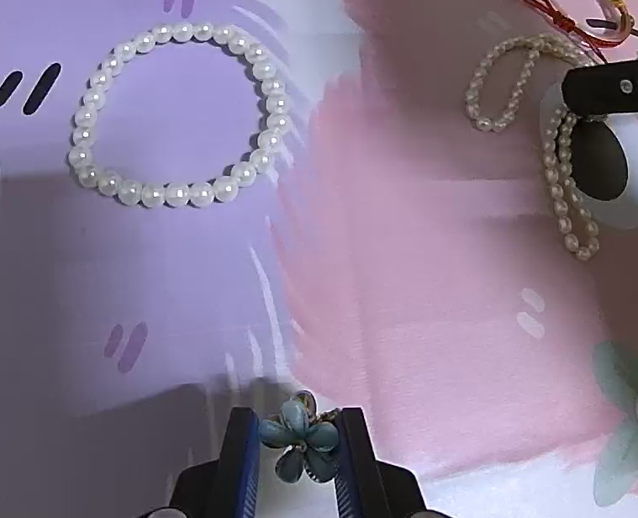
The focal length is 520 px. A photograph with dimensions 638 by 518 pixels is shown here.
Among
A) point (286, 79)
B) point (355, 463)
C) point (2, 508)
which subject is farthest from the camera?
point (286, 79)

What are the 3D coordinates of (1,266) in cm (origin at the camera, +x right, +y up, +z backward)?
(-9.9, -0.1, -14.0)

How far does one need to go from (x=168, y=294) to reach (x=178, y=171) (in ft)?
0.130

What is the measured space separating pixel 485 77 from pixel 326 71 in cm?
6.5

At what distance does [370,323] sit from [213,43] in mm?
113

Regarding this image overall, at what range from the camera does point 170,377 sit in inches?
5.54

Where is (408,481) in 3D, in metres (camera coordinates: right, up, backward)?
(0.018, -0.042, -0.091)

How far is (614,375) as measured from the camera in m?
0.166

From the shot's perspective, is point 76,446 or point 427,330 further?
point 427,330

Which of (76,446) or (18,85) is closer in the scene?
(76,446)

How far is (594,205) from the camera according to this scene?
0.602ft

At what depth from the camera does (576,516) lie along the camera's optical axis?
15.0 centimetres

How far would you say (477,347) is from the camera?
15.9 centimetres

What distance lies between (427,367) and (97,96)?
0.139m

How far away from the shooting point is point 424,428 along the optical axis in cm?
14.9

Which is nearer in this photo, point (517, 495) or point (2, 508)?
point (2, 508)

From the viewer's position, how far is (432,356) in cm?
15.6

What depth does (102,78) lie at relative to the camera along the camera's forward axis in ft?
0.522

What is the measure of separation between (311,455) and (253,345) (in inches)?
1.59

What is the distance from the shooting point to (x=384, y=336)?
0.155 metres

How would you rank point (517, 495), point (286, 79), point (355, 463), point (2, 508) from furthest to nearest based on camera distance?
point (286, 79)
point (517, 495)
point (2, 508)
point (355, 463)

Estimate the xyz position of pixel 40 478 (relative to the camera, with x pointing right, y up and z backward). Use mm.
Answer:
(-81, -63, -126)

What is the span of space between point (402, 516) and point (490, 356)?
0.090m
